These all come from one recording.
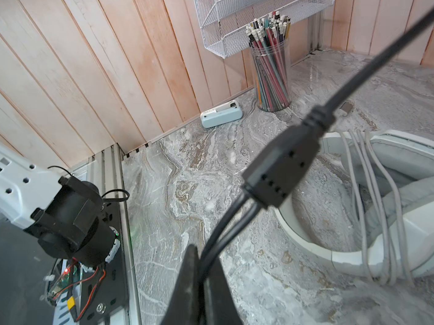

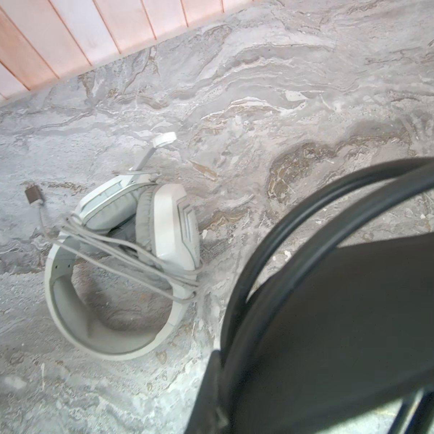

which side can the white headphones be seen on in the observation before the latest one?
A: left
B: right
B
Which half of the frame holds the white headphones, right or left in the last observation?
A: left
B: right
A
